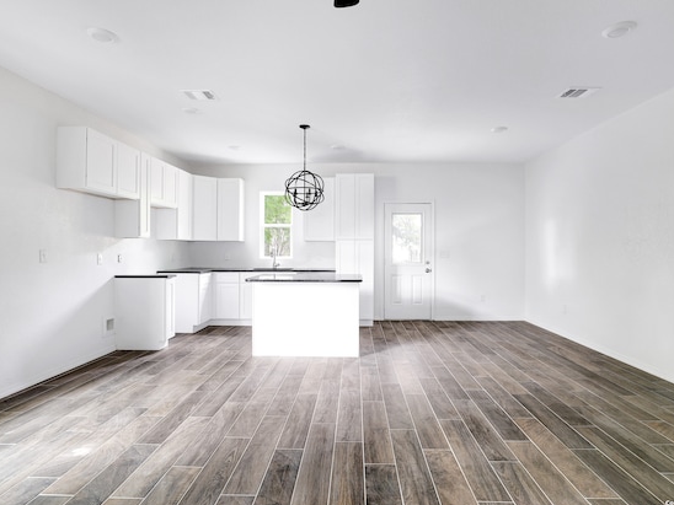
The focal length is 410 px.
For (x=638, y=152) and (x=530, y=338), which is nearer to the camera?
(x=638, y=152)

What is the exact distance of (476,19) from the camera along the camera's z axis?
109 inches

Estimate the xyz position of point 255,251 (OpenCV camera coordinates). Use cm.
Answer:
(-147, -2, 731)

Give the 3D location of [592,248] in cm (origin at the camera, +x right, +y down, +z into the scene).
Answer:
(324, -5, 536)

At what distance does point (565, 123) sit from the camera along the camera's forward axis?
16.7ft

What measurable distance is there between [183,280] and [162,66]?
347 centimetres

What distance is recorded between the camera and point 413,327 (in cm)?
670

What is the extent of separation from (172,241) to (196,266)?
2.71 ft

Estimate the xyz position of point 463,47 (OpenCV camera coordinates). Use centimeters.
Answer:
(95, -156, 315)

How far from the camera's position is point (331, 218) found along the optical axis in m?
6.96

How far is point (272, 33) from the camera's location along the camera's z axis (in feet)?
9.61

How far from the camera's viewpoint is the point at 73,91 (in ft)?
12.9

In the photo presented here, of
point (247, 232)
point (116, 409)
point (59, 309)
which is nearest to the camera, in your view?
point (116, 409)

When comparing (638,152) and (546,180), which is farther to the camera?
(546,180)

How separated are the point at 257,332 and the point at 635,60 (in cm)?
442

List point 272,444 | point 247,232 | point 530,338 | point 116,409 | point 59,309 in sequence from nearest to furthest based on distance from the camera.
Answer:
point 272,444 → point 116,409 → point 59,309 → point 530,338 → point 247,232

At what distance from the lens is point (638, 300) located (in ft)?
14.8

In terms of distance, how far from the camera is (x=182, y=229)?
6297mm

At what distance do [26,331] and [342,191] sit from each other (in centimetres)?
473

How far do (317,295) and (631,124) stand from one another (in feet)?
13.0

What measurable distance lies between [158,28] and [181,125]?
7.75 feet

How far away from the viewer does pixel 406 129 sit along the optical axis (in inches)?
208

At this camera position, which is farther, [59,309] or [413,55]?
[59,309]
